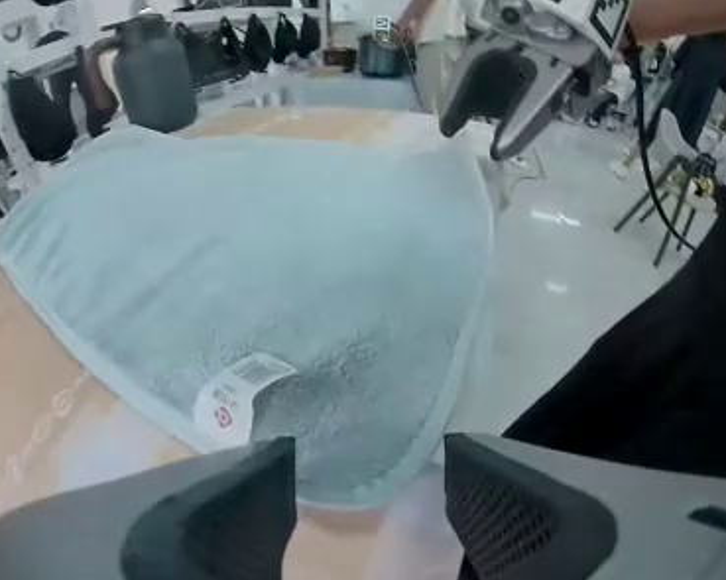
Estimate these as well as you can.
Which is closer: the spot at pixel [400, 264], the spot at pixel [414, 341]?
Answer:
The spot at pixel [414, 341]
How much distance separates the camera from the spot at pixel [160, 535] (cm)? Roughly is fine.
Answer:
4 centimeters
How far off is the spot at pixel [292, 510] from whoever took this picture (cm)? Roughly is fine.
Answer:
8 centimeters
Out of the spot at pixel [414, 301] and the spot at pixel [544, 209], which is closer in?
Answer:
The spot at pixel [414, 301]
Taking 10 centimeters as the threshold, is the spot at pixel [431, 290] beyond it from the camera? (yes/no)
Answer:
Yes
